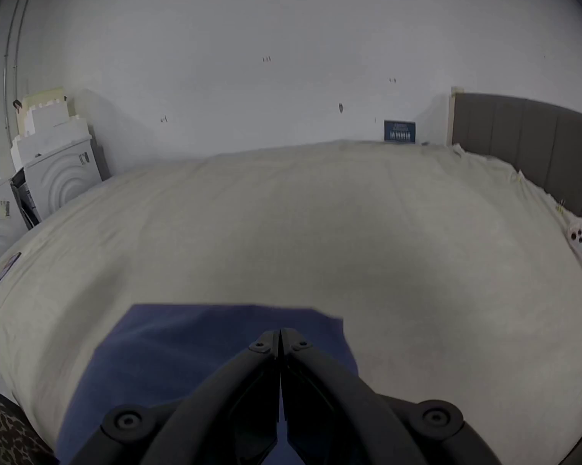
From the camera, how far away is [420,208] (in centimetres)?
34.6

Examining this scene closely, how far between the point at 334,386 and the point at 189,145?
1309 mm

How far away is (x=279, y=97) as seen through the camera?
3.067ft

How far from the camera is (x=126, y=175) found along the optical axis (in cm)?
96.4

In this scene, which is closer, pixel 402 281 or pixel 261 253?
pixel 402 281

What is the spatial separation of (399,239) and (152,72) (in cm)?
143.7

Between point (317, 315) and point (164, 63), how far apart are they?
1401 mm

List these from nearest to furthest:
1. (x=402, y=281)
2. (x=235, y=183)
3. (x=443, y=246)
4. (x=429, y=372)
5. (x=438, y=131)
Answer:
(x=429, y=372) < (x=402, y=281) < (x=443, y=246) < (x=235, y=183) < (x=438, y=131)

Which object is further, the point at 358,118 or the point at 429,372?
the point at 358,118

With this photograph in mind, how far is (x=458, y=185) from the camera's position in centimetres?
40.5

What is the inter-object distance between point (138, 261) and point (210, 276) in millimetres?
145

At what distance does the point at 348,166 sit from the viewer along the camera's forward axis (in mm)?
566

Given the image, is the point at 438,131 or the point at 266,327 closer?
the point at 266,327

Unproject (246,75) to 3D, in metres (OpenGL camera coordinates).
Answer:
(-0.210, 0.778, -0.882)

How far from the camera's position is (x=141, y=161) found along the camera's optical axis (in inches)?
45.23

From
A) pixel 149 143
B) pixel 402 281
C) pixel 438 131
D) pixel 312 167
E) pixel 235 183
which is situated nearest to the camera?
pixel 402 281

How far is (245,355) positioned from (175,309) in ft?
0.571

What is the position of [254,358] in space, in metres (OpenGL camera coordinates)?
(-0.014, -0.050, -0.075)

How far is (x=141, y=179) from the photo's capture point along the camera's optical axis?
30.79 inches

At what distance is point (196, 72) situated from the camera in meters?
0.867

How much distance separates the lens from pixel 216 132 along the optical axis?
1044 millimetres

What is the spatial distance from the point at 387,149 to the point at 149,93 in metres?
1.301

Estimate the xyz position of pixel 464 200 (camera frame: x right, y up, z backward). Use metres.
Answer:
(0.357, 0.068, -0.353)
